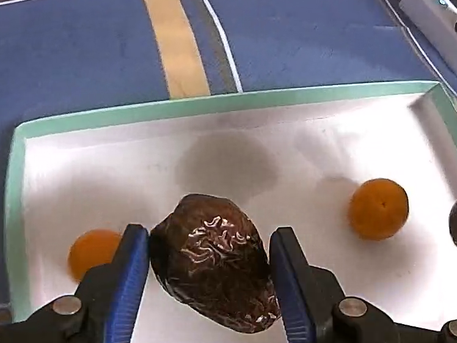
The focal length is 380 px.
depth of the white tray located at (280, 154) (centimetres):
23
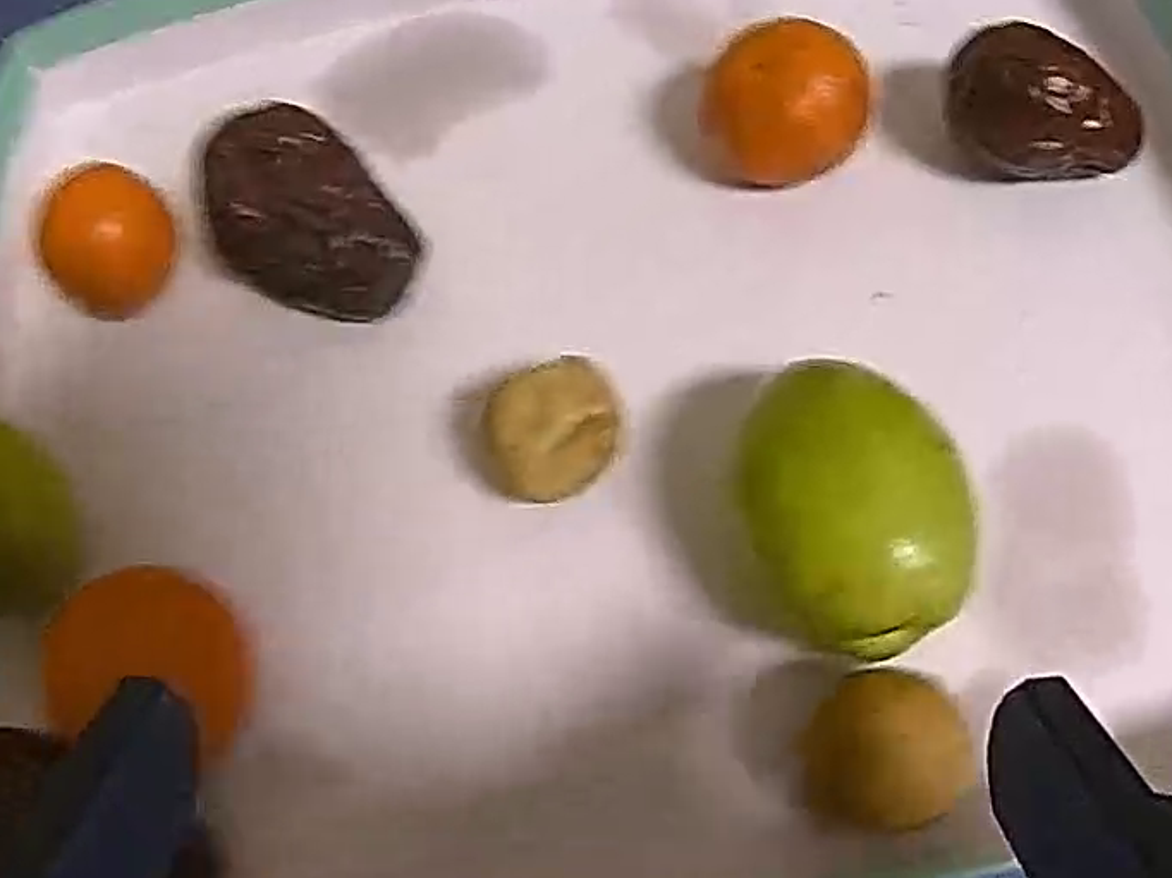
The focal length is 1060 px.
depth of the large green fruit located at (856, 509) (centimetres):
15
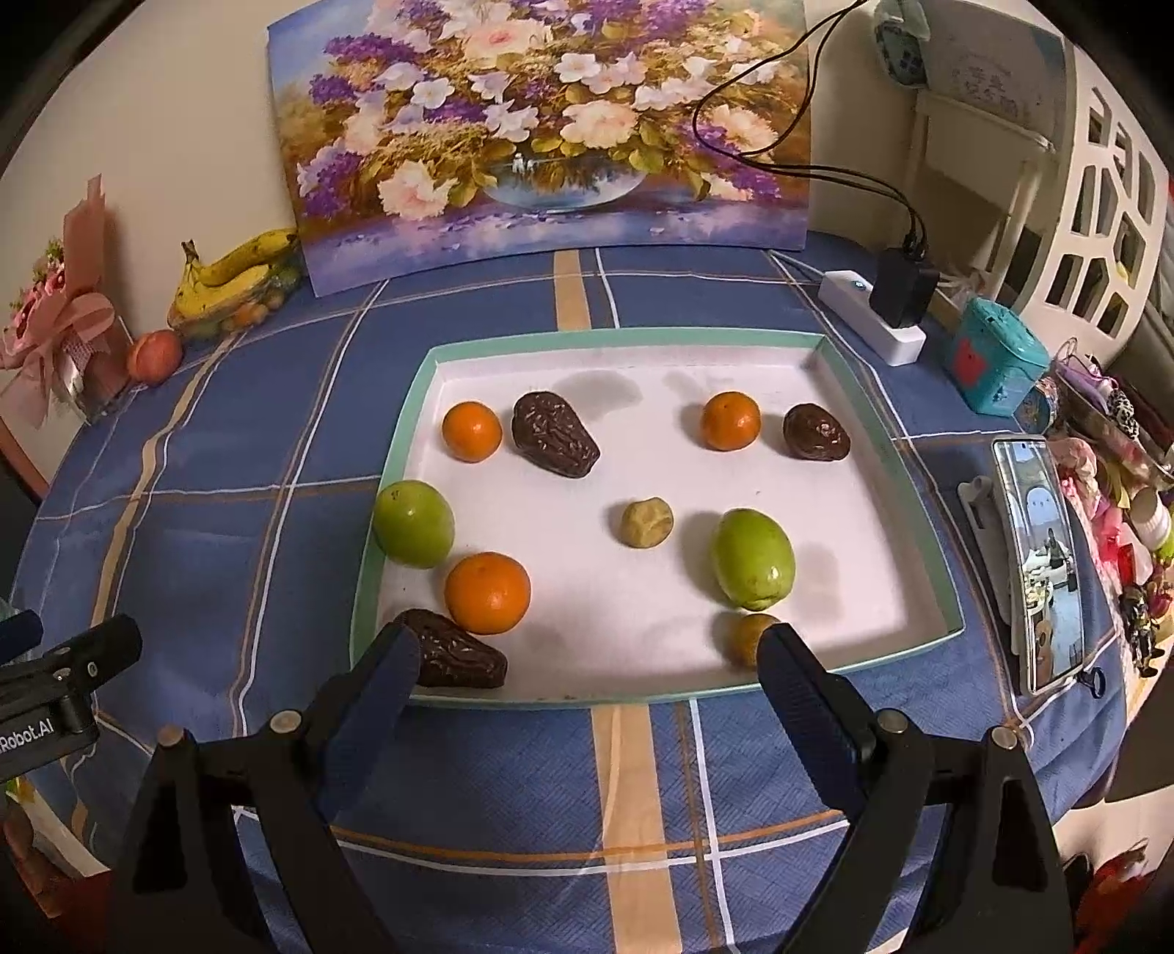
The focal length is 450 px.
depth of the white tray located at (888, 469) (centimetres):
23
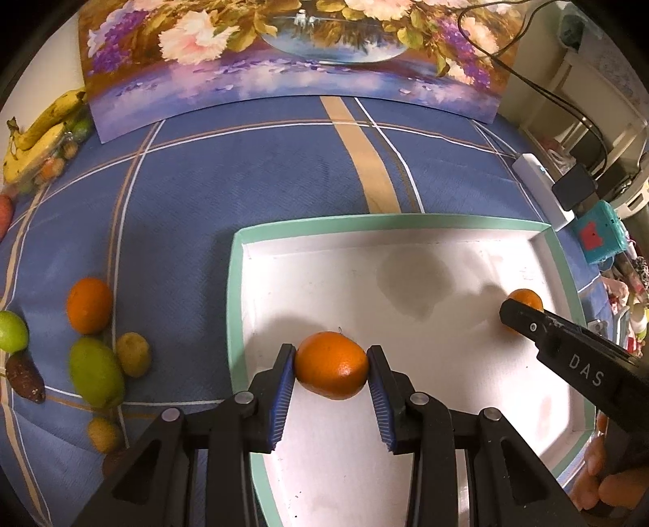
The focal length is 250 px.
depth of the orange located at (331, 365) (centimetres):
10
